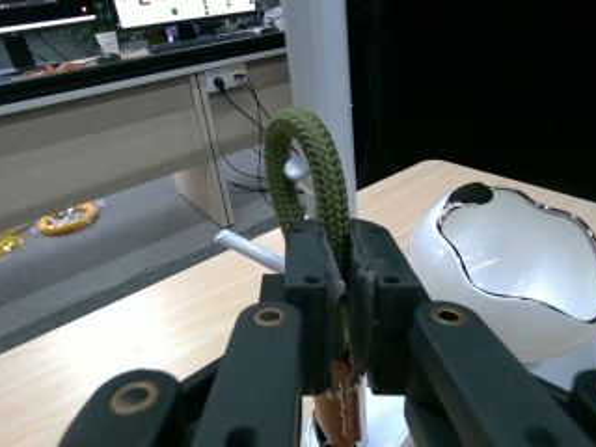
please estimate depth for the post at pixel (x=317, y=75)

approximately 0.131 metres

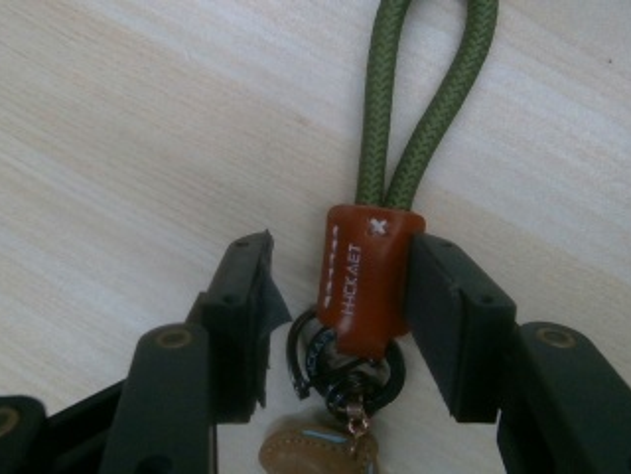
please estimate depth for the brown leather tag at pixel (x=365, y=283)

approximately 0.094 metres

